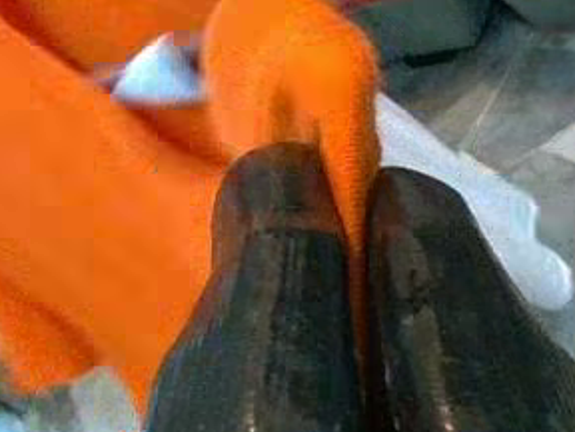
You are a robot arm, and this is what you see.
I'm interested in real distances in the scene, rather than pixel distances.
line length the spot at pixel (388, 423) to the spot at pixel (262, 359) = 0.011 m
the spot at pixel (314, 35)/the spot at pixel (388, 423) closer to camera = the spot at pixel (388, 423)
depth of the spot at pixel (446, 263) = 0.070 m
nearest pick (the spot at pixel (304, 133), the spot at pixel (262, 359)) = the spot at pixel (262, 359)
